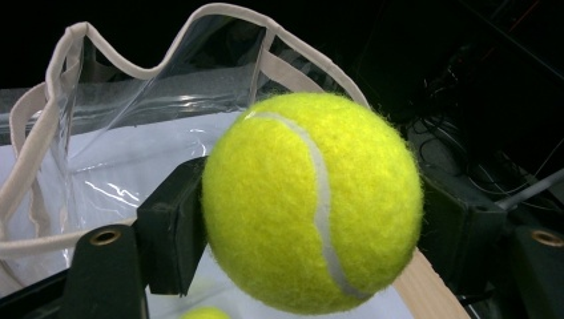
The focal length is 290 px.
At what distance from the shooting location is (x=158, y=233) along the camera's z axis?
2.63 inches

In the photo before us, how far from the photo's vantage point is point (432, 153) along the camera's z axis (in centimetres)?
159.4

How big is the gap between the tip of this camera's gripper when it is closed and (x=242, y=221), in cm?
4.7

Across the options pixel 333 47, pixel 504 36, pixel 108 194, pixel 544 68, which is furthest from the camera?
pixel 333 47

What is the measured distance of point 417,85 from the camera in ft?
4.652

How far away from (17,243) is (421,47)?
1.464m

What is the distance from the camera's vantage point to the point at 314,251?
0.213ft

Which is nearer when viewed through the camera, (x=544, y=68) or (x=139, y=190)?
(x=139, y=190)

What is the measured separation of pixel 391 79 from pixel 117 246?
61.07 inches

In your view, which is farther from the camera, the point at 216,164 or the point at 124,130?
the point at 124,130

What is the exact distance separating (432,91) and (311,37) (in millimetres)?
802

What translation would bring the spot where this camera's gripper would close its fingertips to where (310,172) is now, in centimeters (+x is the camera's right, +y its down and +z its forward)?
(-0.2, -0.4, -4.8)

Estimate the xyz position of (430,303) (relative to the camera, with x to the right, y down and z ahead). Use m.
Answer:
(0.206, 0.201, 0.397)

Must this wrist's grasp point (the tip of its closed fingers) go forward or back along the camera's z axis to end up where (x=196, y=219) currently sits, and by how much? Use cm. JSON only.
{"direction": "back", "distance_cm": 3.3}

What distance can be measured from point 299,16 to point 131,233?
4.359 feet

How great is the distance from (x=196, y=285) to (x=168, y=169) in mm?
159

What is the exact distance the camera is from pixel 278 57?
0.313 metres

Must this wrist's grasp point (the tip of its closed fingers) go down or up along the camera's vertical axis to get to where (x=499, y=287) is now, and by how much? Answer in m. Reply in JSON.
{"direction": "down", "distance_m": 0.022}

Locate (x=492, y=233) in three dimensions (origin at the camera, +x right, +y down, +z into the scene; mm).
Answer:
(49, 17, 67)

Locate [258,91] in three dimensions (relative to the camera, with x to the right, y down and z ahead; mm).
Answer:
(-30, -89, 378)

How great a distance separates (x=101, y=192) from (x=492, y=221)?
39.5 centimetres

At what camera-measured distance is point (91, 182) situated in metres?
0.357

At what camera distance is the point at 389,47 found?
1323 mm

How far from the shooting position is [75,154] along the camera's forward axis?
1.213 feet

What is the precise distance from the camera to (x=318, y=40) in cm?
140.5

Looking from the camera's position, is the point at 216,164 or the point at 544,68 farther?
the point at 544,68

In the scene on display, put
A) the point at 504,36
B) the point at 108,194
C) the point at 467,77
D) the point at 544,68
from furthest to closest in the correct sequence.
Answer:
the point at 467,77 → the point at 504,36 → the point at 544,68 → the point at 108,194
